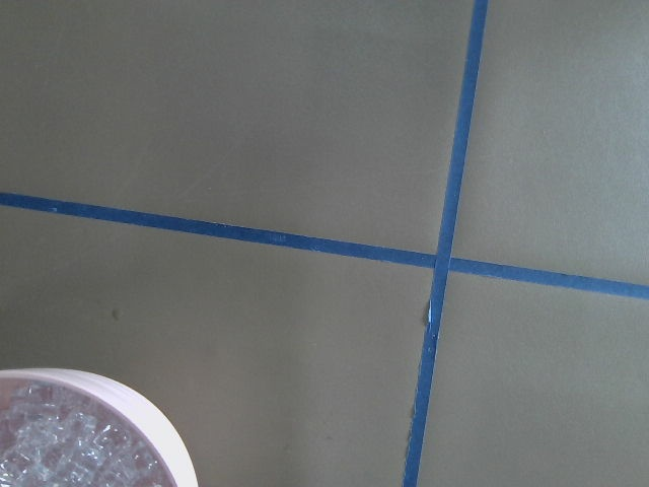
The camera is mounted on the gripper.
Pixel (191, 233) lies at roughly 35 centimetres from the camera.
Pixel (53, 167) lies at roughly 35 centimetres from the camera.
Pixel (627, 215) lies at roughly 34 centimetres from the camera.
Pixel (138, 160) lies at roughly 35 centimetres from the camera.
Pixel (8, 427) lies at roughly 31 centimetres from the camera.
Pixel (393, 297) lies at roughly 34 centimetres from the camera.
